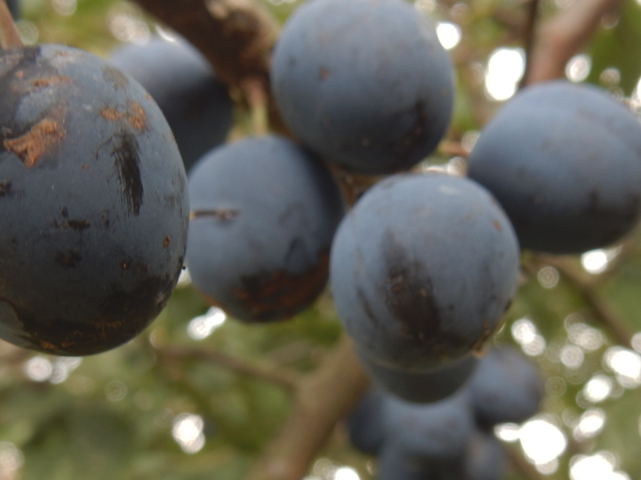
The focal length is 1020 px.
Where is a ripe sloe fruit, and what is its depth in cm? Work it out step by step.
Location: (83, 202)
Opposite edges: (72, 49), (92, 353)
Apparent span = √((92 − 72)² + (353 − 49)²) = 305 px
Real span ≈ 1.4 cm
Distance from the camera = focal length × real span / apparent span = 1020 × 1.4 / 305 = 4.7 cm
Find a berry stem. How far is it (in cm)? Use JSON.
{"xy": [5, 24], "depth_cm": 5.0}
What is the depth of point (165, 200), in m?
0.050
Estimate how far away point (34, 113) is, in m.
0.047
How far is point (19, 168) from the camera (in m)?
0.047
